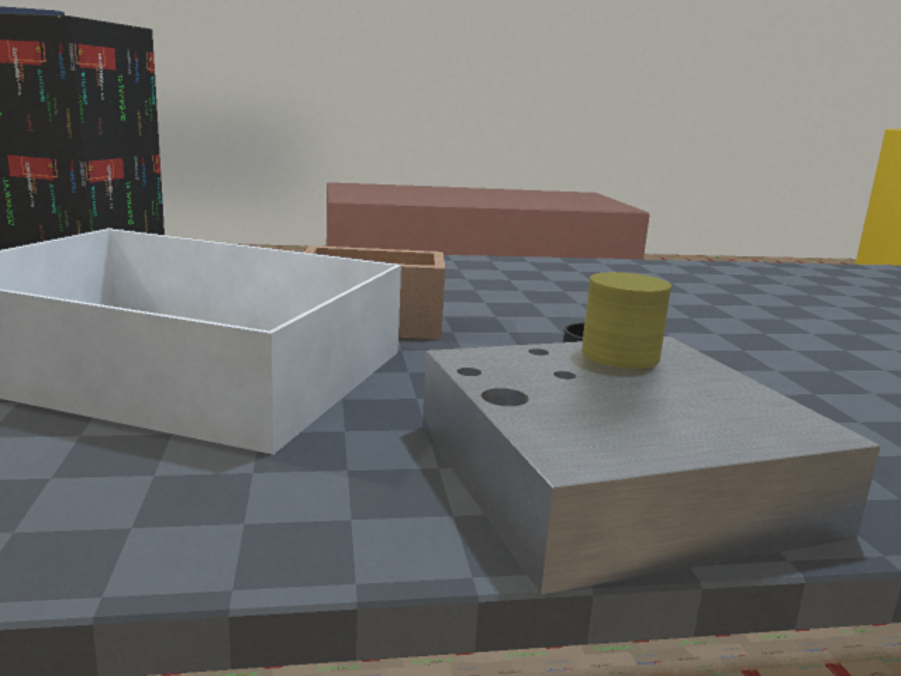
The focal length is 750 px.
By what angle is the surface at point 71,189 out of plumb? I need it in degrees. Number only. 0
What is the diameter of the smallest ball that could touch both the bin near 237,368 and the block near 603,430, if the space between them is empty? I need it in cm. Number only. 6.7
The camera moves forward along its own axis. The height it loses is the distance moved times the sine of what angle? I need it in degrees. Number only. 18
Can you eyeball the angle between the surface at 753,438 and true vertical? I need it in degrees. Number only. 90
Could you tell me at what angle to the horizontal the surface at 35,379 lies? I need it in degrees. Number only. 90
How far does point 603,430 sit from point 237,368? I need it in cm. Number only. 20.6
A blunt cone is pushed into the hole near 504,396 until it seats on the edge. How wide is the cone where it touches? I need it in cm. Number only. 2.6
